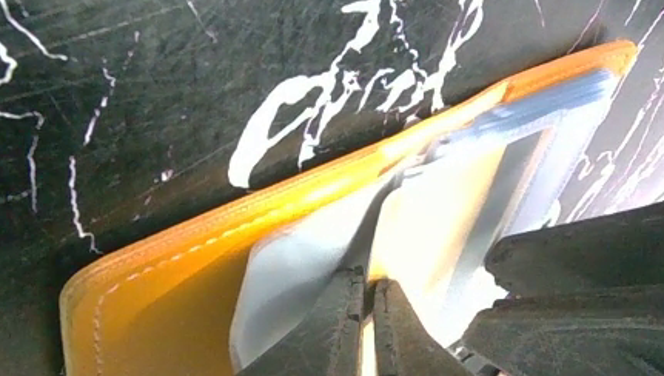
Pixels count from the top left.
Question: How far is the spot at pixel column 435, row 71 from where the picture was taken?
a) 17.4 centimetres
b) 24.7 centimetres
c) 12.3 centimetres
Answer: c

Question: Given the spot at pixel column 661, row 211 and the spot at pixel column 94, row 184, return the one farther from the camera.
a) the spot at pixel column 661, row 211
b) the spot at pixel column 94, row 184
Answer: a

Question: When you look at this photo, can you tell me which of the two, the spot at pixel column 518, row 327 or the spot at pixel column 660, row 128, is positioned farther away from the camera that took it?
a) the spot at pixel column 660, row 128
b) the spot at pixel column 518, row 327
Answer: a

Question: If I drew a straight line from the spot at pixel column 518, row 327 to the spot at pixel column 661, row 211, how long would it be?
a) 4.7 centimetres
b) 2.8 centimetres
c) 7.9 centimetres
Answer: a

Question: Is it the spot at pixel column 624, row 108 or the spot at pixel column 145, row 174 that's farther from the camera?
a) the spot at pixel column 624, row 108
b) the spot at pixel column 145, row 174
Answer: a

